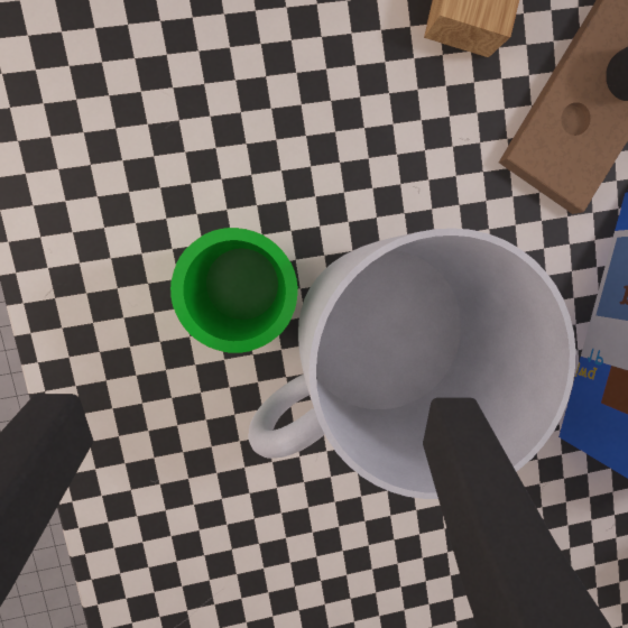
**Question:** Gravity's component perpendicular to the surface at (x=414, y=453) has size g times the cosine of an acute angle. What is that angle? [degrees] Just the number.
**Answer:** 89

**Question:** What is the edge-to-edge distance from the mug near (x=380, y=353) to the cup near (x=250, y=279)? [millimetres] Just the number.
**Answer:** 5

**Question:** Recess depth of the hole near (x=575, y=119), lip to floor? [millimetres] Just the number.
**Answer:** 4

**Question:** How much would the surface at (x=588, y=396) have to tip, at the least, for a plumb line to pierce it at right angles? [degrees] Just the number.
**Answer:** 90

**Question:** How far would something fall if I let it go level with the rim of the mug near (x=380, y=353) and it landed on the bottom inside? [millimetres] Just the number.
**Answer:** 79

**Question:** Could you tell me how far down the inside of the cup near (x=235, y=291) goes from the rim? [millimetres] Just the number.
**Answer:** 51

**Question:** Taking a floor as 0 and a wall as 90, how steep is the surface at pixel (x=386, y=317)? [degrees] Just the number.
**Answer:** 0

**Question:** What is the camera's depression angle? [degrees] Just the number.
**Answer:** 81

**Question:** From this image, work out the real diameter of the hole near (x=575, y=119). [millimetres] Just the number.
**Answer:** 16

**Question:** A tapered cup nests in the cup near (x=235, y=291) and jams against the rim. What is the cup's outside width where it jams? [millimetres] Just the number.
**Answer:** 37

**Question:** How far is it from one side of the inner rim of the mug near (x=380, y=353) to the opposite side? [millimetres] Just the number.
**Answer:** 86

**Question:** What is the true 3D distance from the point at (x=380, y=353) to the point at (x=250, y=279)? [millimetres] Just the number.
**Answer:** 75

